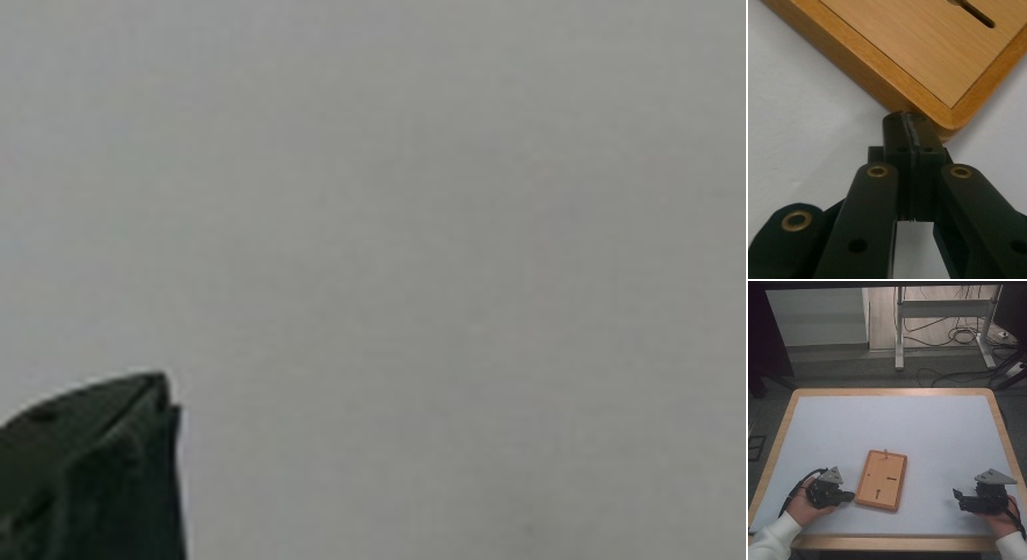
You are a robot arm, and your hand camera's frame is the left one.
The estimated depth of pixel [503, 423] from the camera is 14.2 centimetres.
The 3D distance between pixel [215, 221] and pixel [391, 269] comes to 2.6 centimetres.
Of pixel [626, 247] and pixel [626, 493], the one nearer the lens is pixel [626, 493].
